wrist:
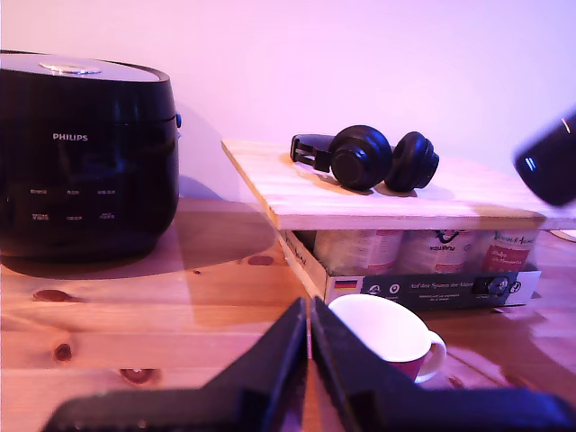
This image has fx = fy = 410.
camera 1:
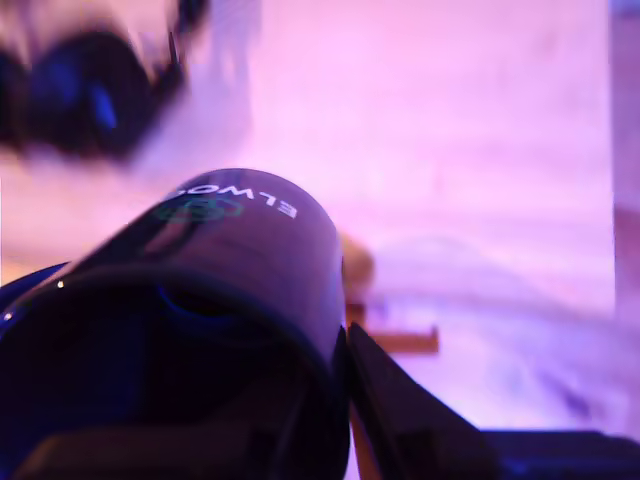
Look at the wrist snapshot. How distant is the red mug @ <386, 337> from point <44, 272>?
15.3 inches.
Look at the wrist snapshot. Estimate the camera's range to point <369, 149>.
17.4 inches.
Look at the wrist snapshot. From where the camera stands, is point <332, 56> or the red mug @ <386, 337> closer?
The red mug @ <386, 337>.
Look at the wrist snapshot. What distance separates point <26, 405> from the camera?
12.0 inches.
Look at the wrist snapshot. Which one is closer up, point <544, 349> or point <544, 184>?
Point <544, 184>.
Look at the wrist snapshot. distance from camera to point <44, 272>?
18.4 inches.
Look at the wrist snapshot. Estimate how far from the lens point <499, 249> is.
20.5 inches.
